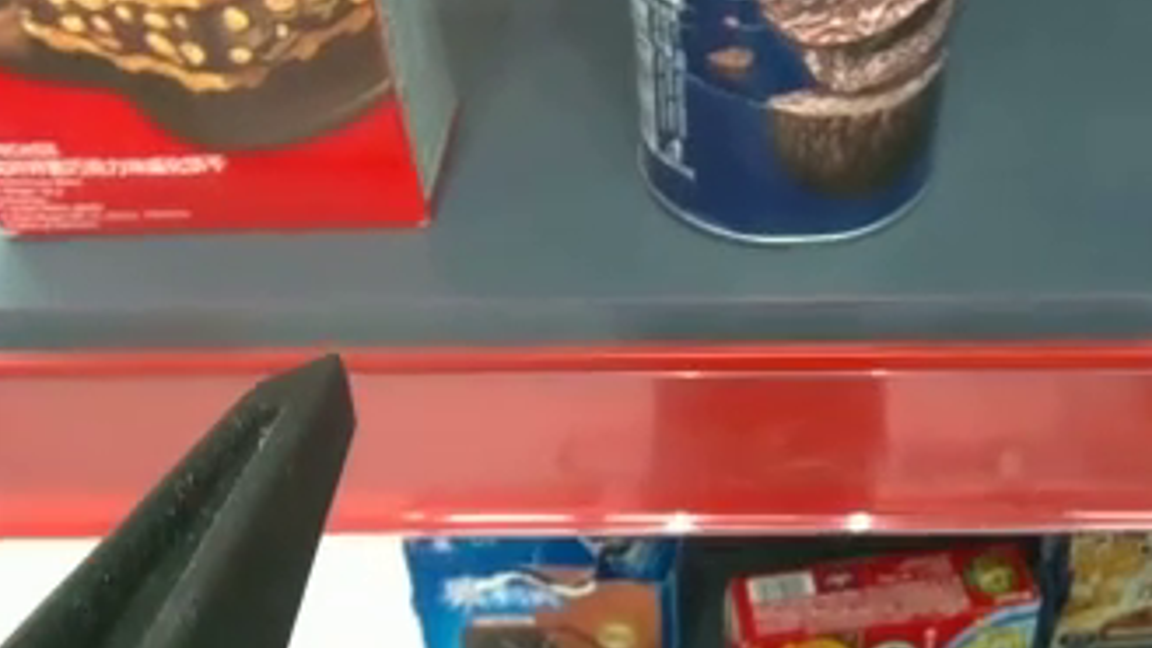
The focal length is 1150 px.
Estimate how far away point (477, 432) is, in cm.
22.9
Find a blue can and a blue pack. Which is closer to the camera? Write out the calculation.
Blue can: at (793, 36), depth ≈ 20.5 cm
Blue pack: at (544, 611), depth ≈ 55.4 cm
Compare the depths: 20.5 < 55.4
Answer: blue can
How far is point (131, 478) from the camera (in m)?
0.237
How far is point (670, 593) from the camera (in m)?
0.538
